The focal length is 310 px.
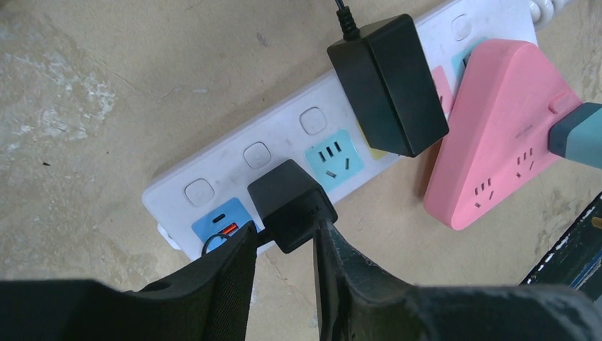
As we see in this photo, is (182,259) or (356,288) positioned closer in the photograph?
(356,288)

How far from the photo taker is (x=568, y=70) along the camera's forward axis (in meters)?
0.29

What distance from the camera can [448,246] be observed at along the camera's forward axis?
0.29 metres

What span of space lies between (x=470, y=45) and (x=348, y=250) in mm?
193

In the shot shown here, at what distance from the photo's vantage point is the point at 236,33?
0.20 m

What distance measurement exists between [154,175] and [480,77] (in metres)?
0.23

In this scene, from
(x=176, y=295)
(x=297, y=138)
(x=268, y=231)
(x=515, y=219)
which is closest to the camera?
(x=176, y=295)

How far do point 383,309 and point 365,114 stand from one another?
15.5cm

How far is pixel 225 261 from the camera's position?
0.302ft

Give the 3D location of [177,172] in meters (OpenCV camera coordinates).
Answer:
(-0.076, 0.000, 0.180)

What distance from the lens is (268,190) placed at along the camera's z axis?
0.553 feet

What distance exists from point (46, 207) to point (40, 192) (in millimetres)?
10

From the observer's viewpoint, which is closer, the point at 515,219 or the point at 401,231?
the point at 401,231

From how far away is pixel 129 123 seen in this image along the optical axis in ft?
0.63

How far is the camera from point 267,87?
212 mm

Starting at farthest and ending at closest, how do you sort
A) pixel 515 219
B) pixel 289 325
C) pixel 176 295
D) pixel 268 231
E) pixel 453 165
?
pixel 515 219, pixel 289 325, pixel 453 165, pixel 268 231, pixel 176 295

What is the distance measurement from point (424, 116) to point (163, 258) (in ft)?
0.65

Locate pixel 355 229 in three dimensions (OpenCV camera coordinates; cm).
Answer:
(4.2, 4.8, 25.9)

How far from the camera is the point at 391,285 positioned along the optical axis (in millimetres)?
72

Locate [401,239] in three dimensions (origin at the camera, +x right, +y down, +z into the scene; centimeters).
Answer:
(8.6, 6.0, 27.6)

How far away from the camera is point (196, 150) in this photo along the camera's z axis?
209 millimetres

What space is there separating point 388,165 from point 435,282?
15.6cm

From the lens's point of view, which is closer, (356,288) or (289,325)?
(356,288)
